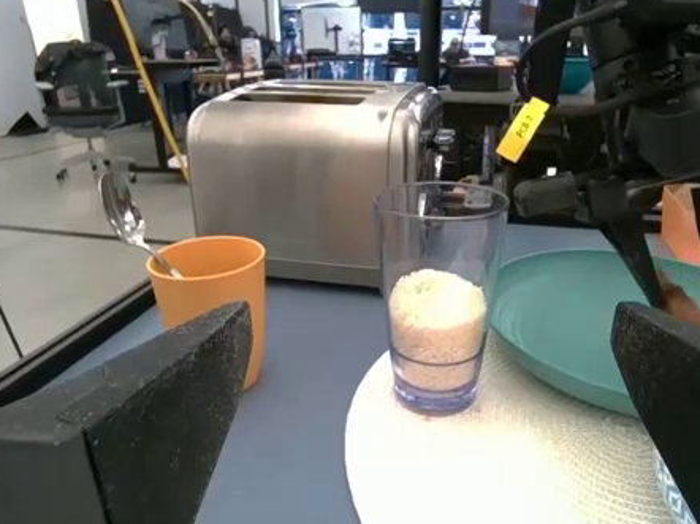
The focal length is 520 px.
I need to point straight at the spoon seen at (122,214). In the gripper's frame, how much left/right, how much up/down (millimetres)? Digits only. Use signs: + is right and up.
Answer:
-192, -44
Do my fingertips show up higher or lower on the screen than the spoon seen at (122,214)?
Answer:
lower
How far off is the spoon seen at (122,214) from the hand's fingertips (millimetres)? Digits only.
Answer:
308
